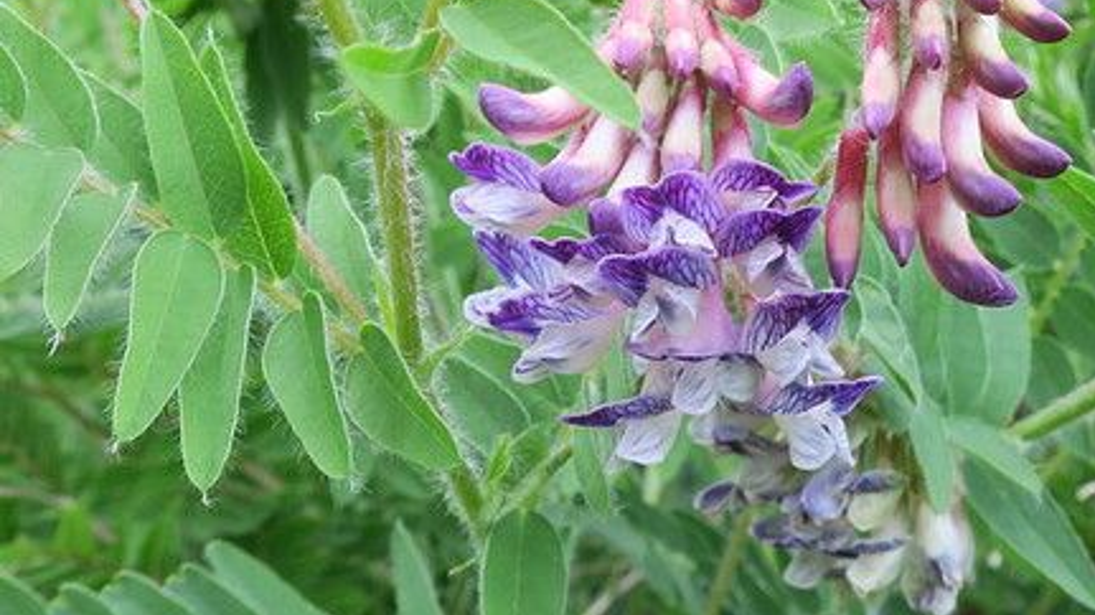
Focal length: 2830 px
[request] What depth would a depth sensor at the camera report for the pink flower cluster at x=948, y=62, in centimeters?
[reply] 23.9 cm
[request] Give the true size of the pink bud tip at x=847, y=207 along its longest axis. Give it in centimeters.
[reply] 1.4 cm
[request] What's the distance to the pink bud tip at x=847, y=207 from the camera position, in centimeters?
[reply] 24.4 cm
